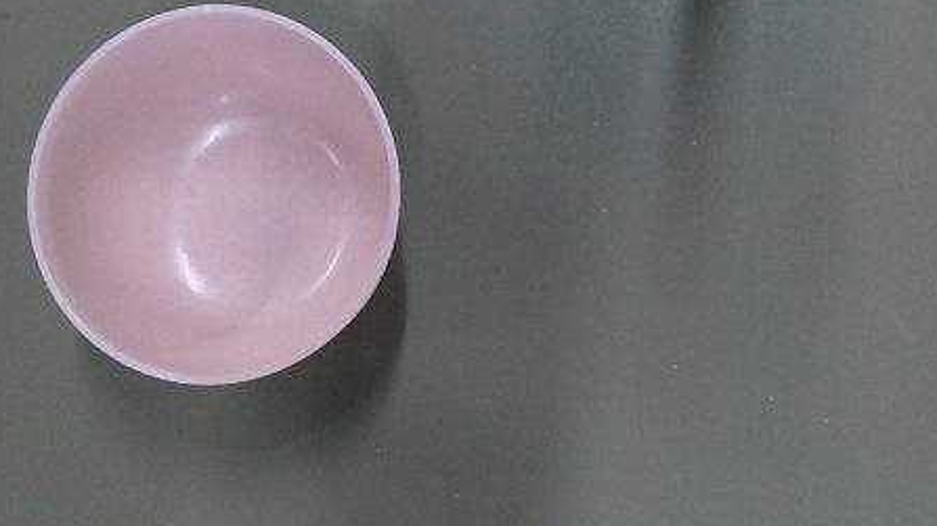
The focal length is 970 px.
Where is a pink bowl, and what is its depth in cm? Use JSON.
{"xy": [216, 195], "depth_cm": 39.4}
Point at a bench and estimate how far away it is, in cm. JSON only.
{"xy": [797, 367], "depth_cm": 37.8}
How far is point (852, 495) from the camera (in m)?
0.374
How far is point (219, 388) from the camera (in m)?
0.395
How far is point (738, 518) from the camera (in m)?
0.376
